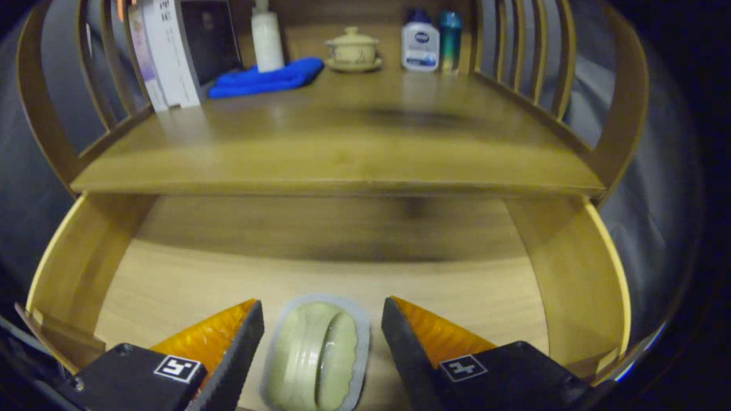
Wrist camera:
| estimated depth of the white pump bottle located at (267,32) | 27.7 cm |
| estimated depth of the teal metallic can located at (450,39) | 31.7 cm |
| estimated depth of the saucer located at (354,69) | 31.7 cm |
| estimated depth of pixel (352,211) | 28.4 cm |
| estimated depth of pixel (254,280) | 21.4 cm |
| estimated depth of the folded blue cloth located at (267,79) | 26.7 cm |
